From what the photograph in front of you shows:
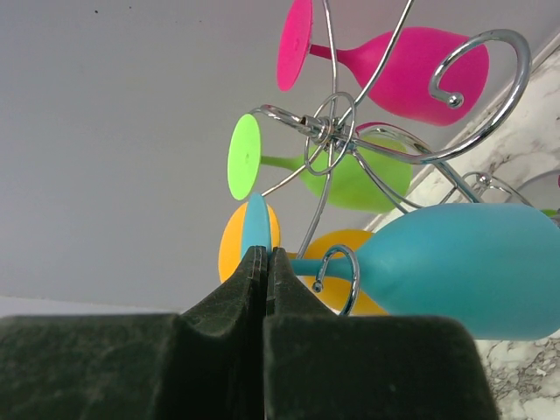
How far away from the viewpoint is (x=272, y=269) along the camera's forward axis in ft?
0.374

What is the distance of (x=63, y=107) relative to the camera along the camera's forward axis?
1.230 ft

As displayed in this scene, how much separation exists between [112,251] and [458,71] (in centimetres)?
55.7

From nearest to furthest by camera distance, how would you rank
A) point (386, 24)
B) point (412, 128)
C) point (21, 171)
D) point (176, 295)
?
point (386, 24) → point (21, 171) → point (412, 128) → point (176, 295)

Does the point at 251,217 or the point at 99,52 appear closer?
the point at 251,217

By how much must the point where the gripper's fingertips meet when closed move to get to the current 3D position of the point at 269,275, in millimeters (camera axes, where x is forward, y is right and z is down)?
(-39, 1, 1)

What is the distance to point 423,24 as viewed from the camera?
0.404 m

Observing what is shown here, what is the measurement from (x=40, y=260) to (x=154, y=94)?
0.379 metres

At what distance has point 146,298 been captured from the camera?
27.70 inches

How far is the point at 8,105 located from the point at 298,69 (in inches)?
12.72

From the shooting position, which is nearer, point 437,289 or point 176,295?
point 437,289

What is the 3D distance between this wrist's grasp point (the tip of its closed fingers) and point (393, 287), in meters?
0.071

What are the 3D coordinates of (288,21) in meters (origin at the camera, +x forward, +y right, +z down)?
(0.291, 0.005, -0.163)

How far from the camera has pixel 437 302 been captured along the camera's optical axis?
0.565ft

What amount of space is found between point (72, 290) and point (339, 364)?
29.35 inches

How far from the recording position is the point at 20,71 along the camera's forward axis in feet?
1.117

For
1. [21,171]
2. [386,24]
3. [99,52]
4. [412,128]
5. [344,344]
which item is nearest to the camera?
[344,344]

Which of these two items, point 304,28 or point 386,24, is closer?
point 304,28

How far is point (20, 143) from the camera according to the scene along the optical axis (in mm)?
399

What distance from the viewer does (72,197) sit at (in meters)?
0.474

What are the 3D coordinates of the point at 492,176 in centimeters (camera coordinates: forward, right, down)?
(45.9, 28.3, -4.9)

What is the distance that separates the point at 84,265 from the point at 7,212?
0.512 ft

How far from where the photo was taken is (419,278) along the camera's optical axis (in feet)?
0.560

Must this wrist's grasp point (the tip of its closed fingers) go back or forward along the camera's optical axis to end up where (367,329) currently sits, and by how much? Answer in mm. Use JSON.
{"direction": "back", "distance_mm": 117}

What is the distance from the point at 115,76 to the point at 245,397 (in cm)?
38.6

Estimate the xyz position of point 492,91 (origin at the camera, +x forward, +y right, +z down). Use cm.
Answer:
(48.4, 29.9, -17.3)

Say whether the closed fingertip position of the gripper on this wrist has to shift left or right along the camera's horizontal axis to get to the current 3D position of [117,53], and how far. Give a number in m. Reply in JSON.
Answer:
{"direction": "left", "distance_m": 0.162}
